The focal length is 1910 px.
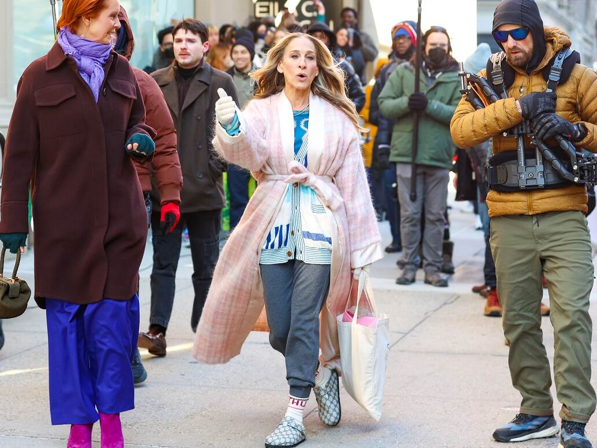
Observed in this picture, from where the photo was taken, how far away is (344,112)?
9.01 m

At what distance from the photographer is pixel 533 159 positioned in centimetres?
835

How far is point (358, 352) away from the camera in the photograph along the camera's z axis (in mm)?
8662

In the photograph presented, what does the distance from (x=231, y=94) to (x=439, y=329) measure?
8.69 feet

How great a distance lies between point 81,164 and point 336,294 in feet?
4.81

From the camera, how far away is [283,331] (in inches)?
343

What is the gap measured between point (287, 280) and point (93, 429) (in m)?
1.17

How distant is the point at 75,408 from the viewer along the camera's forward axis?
26.4 feet

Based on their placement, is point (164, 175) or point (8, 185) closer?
point (8, 185)

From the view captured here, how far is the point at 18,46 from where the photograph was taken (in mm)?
18617

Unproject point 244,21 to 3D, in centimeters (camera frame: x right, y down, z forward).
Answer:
(-82, -311, 2932)

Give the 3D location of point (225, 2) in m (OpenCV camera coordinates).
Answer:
(-1.07, -3.23, 27.83)

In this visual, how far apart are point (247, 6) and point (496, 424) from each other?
2118 centimetres

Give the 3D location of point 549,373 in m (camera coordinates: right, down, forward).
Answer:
(1.13, 0.67, 8.62)

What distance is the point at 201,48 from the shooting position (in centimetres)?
1178

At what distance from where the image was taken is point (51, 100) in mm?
8031

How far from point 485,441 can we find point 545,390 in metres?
0.36

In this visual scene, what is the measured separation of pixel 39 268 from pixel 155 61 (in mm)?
13243

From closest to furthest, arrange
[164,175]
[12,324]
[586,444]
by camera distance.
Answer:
[586,444] → [164,175] → [12,324]

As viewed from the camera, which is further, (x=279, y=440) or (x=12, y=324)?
(x=12, y=324)

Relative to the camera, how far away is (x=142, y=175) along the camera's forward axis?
10.4m

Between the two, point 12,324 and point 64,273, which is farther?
point 12,324

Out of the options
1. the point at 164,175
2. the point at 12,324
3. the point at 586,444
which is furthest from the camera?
the point at 12,324
